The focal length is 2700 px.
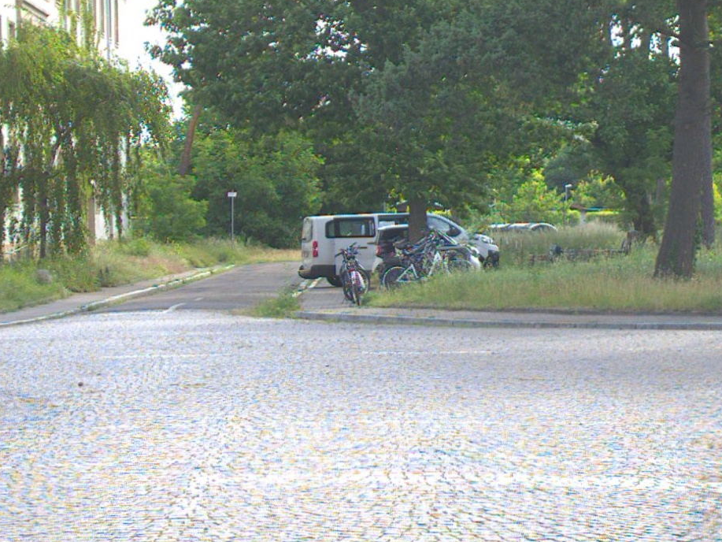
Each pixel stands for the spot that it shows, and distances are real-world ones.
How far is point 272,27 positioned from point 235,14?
883 millimetres

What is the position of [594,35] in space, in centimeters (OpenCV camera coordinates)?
(385, -387, 4451)

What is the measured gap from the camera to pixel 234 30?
60823mm

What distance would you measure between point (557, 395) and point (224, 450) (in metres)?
5.69

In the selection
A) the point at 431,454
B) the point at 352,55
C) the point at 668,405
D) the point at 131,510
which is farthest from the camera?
the point at 352,55

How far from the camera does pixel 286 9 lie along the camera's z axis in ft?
202

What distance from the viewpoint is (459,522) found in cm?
1379

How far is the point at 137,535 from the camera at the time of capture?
43.8 ft

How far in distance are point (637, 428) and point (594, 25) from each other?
83.1 ft

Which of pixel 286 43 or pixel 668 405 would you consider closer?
pixel 668 405

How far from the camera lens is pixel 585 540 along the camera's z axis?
13089 mm

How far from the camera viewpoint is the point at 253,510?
1438cm

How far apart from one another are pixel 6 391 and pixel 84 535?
1196 cm

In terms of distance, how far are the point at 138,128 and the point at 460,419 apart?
167ft

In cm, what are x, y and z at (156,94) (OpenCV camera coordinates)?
(-541, -463, 7135)

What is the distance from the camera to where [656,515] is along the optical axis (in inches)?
566

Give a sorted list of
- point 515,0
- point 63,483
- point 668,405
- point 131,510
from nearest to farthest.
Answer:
point 131,510
point 63,483
point 668,405
point 515,0

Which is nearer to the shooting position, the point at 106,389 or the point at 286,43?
the point at 106,389

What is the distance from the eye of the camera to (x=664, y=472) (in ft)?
54.4

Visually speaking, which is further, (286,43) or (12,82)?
(12,82)

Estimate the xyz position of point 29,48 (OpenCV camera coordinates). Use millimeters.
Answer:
(-8720, -5812, 71010)

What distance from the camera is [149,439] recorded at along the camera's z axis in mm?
19196

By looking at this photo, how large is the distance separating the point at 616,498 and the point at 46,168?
57.9 meters
